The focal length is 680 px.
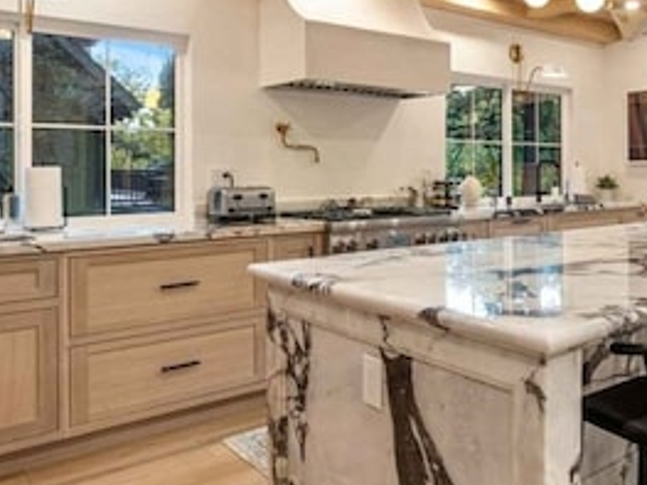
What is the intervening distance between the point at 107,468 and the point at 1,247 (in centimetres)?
99

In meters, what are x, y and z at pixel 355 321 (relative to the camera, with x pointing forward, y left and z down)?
(1.84, -0.10, 0.20)

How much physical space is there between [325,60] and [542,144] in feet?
8.26

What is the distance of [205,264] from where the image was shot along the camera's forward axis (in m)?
3.53

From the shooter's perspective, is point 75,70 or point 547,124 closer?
point 75,70

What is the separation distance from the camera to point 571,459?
135 centimetres

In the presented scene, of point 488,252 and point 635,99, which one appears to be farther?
point 635,99

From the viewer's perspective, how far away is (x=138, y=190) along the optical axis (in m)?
4.03

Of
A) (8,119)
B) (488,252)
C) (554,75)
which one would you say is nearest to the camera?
(488,252)

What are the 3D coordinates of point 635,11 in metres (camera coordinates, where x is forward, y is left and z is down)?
(2.80, -1.41, -1.05)

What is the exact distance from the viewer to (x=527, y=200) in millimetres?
5425

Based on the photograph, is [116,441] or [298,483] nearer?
[298,483]

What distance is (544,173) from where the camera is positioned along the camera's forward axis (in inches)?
220

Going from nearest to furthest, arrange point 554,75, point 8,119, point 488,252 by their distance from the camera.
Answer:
point 488,252 < point 8,119 < point 554,75

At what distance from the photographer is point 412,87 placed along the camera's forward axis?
13.5 ft

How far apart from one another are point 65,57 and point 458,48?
2507 millimetres

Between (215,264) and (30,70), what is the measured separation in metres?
1.29

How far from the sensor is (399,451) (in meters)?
1.74

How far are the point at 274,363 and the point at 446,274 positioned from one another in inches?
23.3

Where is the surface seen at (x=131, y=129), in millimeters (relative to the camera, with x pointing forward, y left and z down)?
(3974, 958, -623)

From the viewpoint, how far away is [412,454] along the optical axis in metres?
1.70

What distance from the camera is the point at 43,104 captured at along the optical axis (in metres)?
3.75

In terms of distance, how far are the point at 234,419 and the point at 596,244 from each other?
203 centimetres
